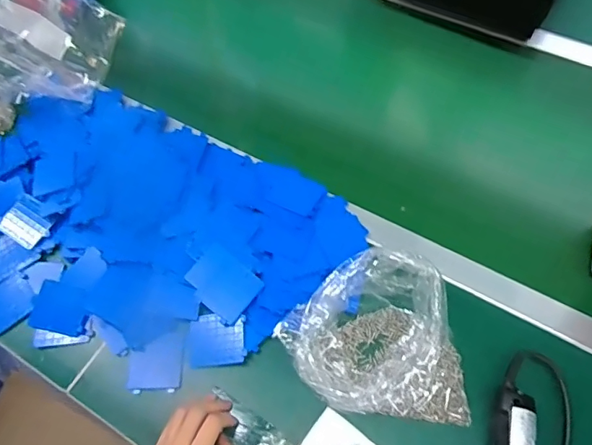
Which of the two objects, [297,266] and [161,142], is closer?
[297,266]

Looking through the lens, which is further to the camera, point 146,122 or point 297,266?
point 146,122

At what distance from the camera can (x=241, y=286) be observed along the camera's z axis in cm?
57.1

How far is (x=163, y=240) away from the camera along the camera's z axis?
0.595 metres

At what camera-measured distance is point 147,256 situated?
0.592 m

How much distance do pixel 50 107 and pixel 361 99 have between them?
117.6cm

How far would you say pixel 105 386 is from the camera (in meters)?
0.537

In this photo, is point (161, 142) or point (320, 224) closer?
point (320, 224)

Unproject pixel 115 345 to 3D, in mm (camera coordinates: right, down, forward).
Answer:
(-216, 148, 559)

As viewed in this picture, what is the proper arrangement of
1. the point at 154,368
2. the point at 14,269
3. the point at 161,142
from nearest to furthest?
1. the point at 154,368
2. the point at 14,269
3. the point at 161,142

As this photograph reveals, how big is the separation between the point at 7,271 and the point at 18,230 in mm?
56

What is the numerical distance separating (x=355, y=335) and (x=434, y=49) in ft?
4.349

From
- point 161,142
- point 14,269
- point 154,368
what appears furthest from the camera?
point 161,142

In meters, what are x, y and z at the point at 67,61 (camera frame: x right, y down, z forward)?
(-0.350, -0.245, 0.740)

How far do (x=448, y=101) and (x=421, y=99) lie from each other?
9.3cm

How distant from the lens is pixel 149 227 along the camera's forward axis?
1.974 feet

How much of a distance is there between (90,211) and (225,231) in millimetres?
180

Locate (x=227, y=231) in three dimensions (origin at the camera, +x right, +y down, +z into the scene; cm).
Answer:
(-8.8, 1.3, 60.3)

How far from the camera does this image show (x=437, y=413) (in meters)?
0.493

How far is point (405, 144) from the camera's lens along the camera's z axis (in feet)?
5.942

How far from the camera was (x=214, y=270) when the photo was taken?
0.578 metres

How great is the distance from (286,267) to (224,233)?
92 millimetres

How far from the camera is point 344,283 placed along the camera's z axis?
0.516 metres
